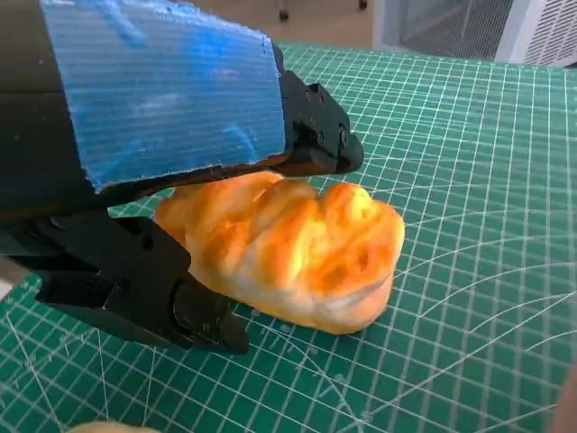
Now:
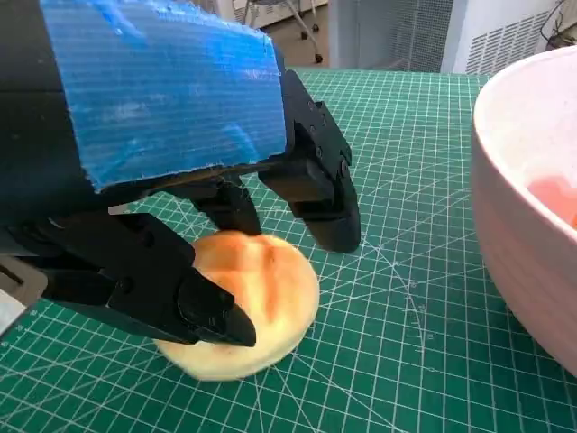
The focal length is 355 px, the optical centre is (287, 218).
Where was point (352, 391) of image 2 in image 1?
out of view
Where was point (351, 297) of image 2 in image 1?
out of view
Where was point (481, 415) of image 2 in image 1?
out of view
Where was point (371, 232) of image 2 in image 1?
[359, 383]
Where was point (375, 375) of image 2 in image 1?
out of view
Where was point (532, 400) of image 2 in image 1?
out of view
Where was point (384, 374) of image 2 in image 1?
out of view
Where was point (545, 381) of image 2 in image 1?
out of view
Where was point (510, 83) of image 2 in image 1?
out of view
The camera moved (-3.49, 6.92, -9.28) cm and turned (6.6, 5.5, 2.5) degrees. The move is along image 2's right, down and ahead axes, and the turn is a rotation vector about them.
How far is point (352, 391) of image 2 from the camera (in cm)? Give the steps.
Match in image 1: out of view, so can't triangulate
Depth ~ 15.3 cm
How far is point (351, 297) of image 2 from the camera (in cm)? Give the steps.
Match in image 1: out of view, so can't triangulate
Depth ~ 18.8 cm
